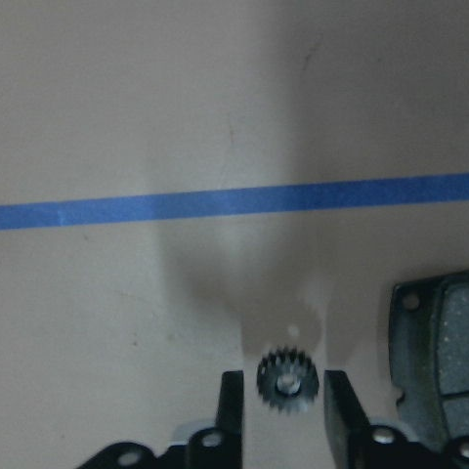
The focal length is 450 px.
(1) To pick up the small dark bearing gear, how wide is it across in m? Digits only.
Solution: 0.024
